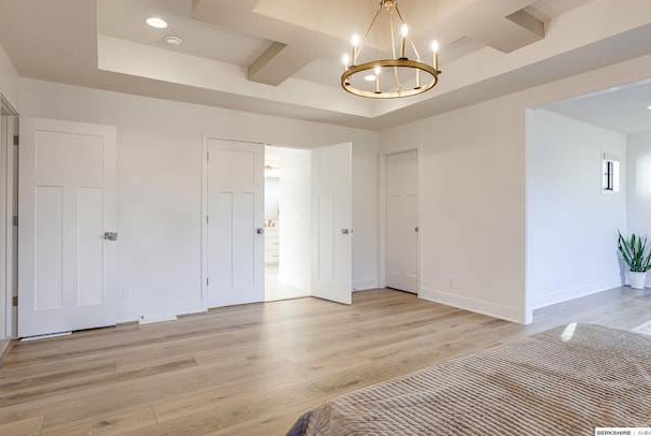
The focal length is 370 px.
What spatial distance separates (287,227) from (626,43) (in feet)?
16.2

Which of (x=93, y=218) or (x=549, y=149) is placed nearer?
(x=93, y=218)

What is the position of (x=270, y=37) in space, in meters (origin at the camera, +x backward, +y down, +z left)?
(-3.10, -1.51, 0.46)

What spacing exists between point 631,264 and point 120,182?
753 cm

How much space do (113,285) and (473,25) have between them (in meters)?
4.14

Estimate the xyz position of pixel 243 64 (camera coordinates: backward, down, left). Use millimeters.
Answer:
(-4135, -1700, 906)

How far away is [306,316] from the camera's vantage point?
4307 mm

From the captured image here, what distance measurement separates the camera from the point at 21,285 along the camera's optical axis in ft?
11.6

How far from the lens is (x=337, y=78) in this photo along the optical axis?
4.54m

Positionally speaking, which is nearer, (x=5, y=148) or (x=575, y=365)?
(x=575, y=365)

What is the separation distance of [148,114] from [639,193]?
752 cm

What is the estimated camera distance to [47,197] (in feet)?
12.0

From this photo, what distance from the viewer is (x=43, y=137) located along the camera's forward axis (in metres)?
3.62

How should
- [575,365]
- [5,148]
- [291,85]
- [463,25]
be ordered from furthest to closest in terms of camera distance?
[291,85] → [5,148] → [463,25] → [575,365]

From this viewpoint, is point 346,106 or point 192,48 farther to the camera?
point 346,106

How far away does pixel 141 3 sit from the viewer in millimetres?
2925

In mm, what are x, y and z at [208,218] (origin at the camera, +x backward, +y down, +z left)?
(-4617, 7, 1450)

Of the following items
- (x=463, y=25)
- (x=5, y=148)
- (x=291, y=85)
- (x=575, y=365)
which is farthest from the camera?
(x=291, y=85)

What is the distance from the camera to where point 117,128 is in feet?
13.4

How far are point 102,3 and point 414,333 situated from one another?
12.9 feet

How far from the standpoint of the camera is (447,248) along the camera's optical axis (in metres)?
4.85

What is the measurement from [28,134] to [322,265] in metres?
3.57

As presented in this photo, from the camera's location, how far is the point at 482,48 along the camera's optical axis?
3.71 metres
